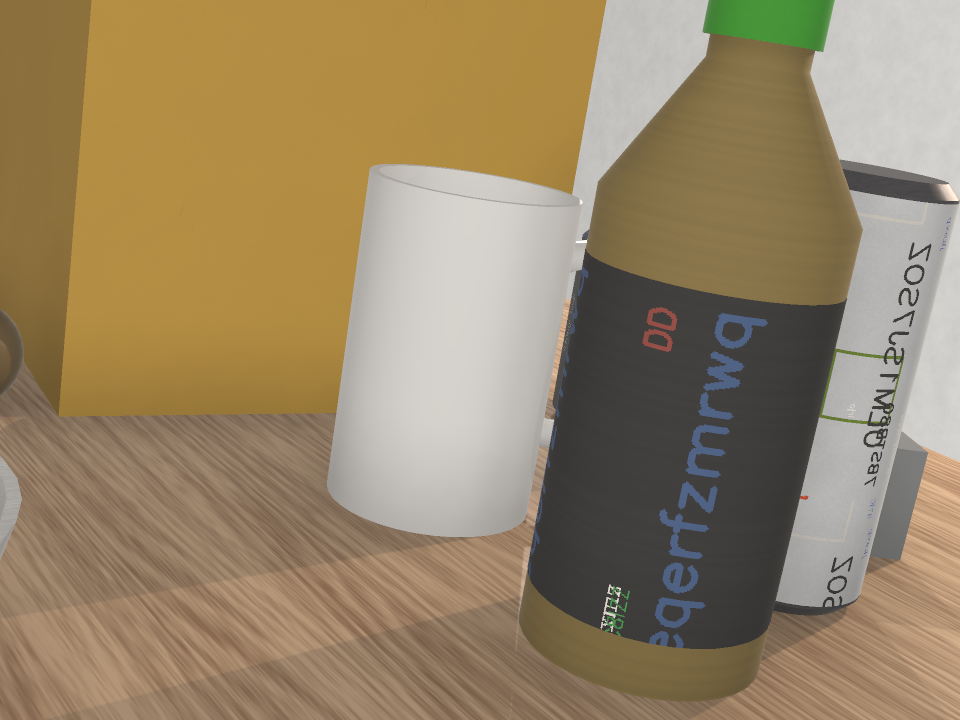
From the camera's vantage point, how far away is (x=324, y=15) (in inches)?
18.18

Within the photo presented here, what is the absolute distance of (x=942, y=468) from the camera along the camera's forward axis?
1.882 feet

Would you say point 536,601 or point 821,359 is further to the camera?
point 536,601

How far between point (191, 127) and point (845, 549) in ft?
0.850

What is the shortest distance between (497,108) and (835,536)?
0.218 metres

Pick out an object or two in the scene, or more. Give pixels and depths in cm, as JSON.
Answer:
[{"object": "bottle", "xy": [696, 371], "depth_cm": 30.8}]

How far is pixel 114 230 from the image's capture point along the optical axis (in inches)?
17.67

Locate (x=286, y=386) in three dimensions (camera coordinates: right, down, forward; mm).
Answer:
(-75, 10, 499)

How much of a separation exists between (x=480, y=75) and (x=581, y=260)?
111mm

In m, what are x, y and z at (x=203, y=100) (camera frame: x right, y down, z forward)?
(-0.096, -0.090, 0.450)

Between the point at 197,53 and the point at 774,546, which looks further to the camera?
the point at 197,53

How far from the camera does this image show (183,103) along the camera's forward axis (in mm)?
447

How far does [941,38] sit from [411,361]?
353.8 cm

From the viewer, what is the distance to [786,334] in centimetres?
30.7

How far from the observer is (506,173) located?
0.518 metres

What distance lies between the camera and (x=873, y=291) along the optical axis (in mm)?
364

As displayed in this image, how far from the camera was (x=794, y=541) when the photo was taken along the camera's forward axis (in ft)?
1.260

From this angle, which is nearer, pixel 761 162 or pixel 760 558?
pixel 761 162
